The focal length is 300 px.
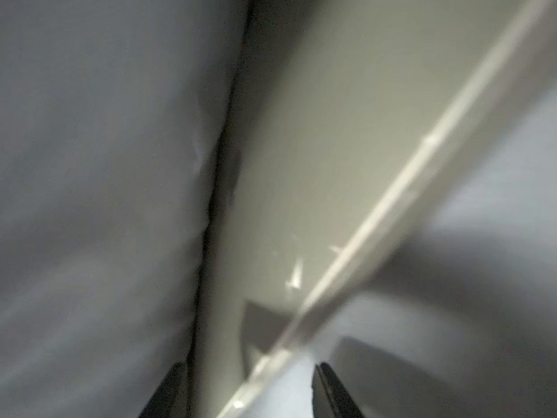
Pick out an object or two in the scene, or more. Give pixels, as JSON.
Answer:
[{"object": "pale silver laptop", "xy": [284, 148]}]

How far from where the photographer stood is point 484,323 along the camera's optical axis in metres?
0.090

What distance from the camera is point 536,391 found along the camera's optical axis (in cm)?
7.8

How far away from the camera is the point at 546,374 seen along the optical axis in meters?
0.077

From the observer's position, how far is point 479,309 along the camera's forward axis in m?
0.091

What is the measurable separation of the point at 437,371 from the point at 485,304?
0.083 feet

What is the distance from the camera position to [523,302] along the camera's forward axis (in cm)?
8.3

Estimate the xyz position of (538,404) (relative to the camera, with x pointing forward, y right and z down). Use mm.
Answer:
(77, 61, 43)

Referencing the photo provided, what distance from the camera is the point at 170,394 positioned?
0.075m

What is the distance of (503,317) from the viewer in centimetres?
8.6

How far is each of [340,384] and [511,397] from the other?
0.136ft

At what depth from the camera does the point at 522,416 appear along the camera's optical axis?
80 millimetres

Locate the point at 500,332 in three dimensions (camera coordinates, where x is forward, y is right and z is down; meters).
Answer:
(0.086, 0.058, 0.030)
